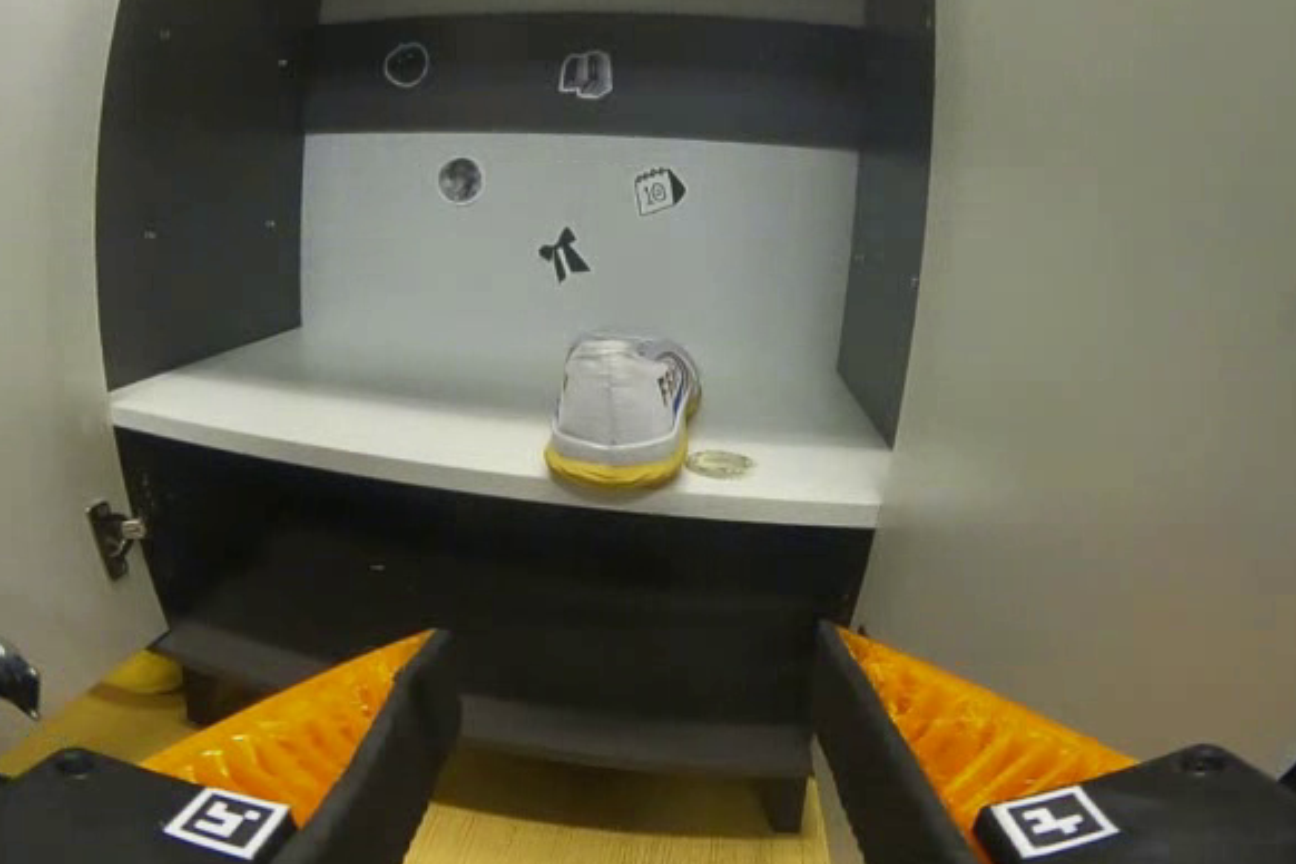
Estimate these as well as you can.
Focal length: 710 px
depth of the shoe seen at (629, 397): 32.8 centimetres
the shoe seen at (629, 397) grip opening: 6.2 centimetres
